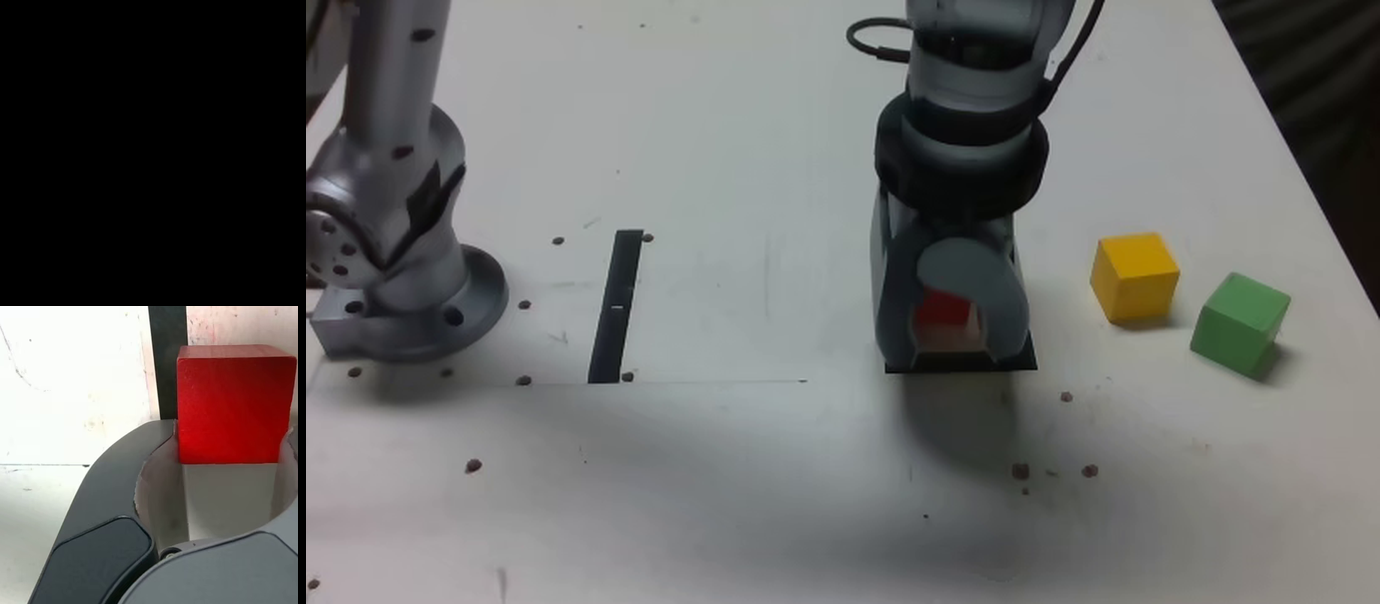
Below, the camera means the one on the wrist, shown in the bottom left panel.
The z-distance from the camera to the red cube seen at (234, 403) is 112 mm.
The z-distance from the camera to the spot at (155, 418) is 169 mm.
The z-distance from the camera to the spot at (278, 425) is 112 mm.
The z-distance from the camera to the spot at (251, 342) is 137 mm.
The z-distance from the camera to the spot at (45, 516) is 228 mm.
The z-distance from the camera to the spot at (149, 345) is 148 mm.
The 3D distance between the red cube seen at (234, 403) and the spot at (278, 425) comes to 20 mm.
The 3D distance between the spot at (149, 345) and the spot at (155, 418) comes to 40 mm.
